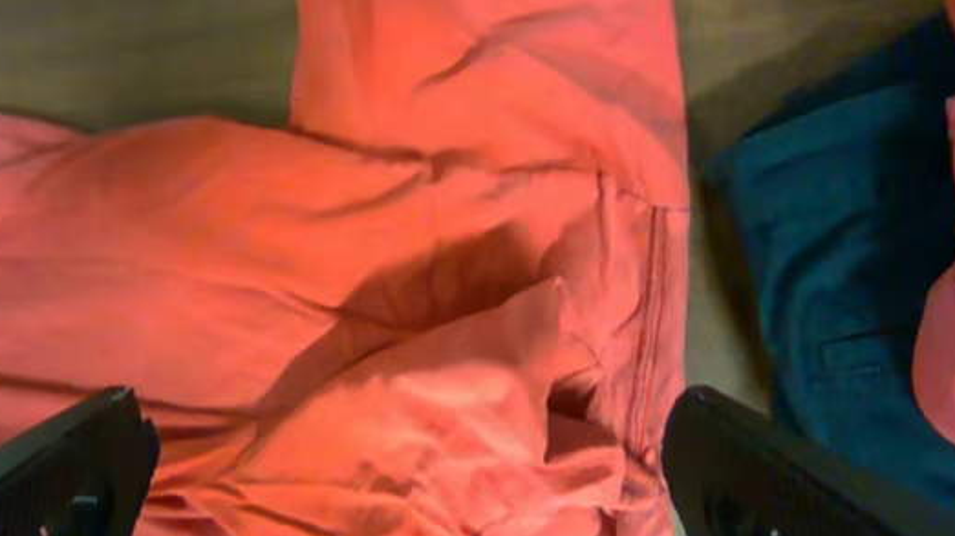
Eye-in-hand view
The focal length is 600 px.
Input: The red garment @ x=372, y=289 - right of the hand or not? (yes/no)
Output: no
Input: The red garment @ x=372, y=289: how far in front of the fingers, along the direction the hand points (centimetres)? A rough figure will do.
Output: Approximately 21 centimeters.
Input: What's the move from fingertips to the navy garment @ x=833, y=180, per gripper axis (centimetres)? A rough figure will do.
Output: Head 17 centimeters to the right, 1 centimeter up and 16 centimeters forward.
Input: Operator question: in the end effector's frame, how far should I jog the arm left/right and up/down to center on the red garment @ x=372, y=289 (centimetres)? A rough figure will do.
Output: In the gripper's frame, pointing the fingers straight at the red garment @ x=372, y=289 calls for a shift of 2 centimeters to the left and 7 centimeters down.
